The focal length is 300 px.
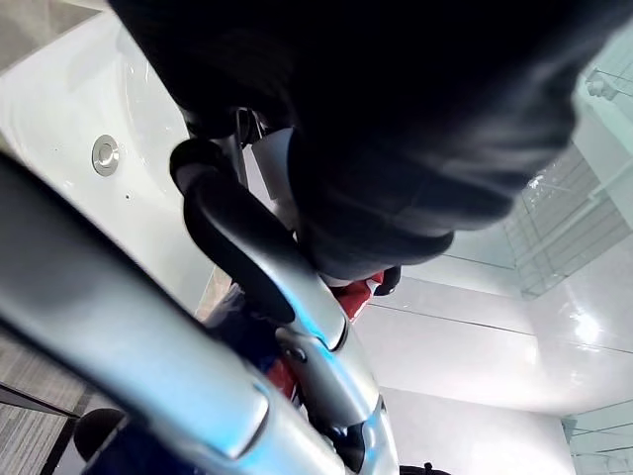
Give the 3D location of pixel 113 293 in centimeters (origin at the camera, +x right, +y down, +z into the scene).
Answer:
(-3.8, 0.8, 5.3)

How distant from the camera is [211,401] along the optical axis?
63 mm

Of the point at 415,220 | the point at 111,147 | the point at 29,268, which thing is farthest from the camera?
the point at 111,147

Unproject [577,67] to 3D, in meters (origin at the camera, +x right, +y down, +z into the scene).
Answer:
(0.039, -0.028, 0.046)

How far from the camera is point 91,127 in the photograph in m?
0.39

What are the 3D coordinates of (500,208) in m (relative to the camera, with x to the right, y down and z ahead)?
(0.040, -0.009, 0.068)

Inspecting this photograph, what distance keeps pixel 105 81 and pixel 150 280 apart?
47.5 cm

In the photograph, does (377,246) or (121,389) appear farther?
(377,246)

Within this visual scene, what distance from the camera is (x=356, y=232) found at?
0.07 metres

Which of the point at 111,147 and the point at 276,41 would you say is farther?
the point at 111,147

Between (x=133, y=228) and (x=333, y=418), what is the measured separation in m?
0.49

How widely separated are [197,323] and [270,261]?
0.02 m

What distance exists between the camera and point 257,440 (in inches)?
2.69

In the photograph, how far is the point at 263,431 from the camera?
0.07 metres

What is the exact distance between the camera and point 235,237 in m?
0.07

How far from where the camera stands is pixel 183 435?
0.06 m

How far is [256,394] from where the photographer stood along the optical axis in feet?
0.23

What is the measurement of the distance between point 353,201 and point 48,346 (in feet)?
0.20

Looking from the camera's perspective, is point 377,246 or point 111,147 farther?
point 111,147

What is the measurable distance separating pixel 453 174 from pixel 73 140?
474 millimetres

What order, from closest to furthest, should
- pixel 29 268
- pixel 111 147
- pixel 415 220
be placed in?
pixel 29 268
pixel 415 220
pixel 111 147

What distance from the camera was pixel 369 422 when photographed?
4.18 inches

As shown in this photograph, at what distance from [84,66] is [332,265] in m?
0.44
